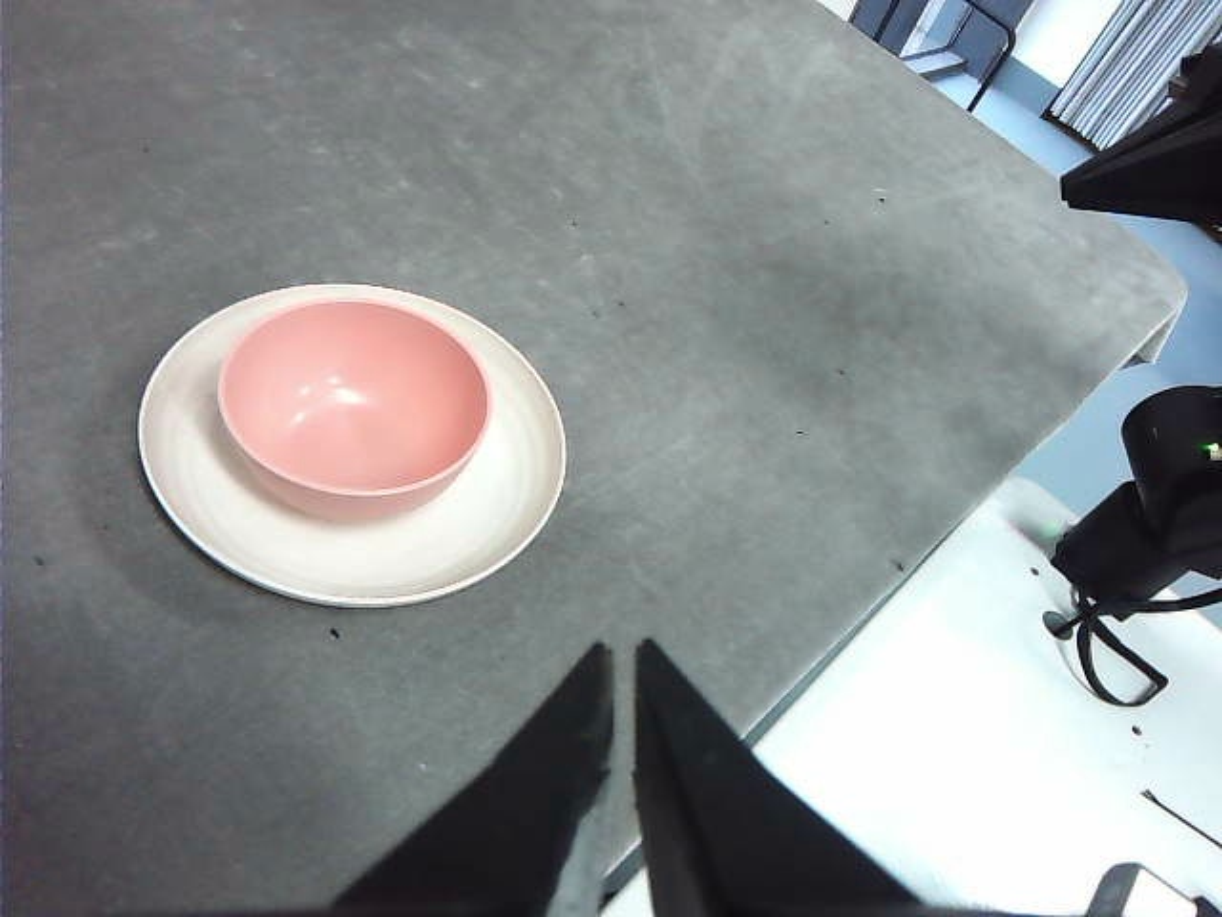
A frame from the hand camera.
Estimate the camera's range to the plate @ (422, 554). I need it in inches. ~16.6 in
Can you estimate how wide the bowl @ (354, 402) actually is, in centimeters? ~12.5 cm
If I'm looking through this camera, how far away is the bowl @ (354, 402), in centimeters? ~46.9 cm
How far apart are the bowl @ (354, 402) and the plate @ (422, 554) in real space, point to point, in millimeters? ~102 mm
